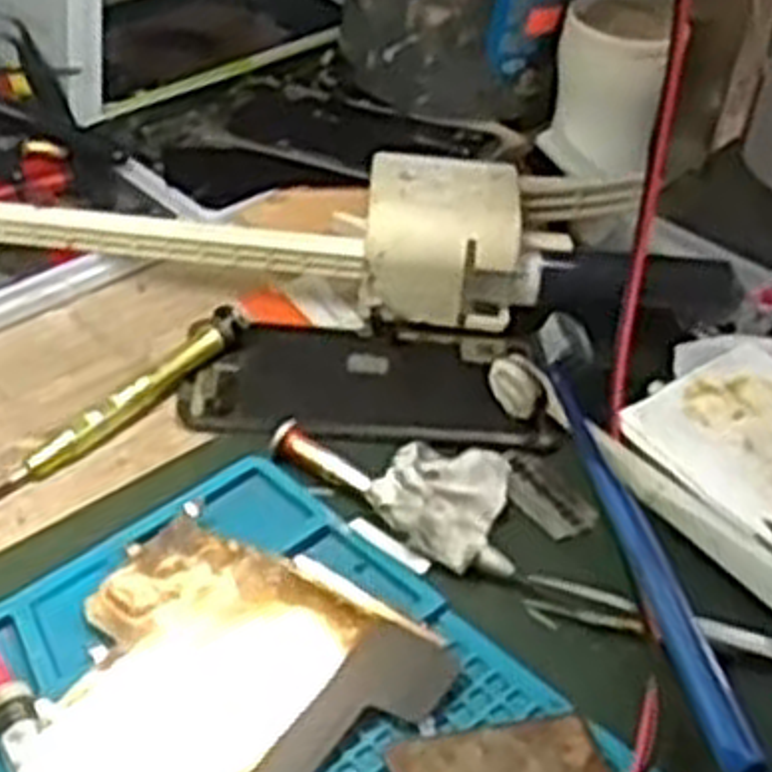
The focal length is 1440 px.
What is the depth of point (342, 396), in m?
0.538
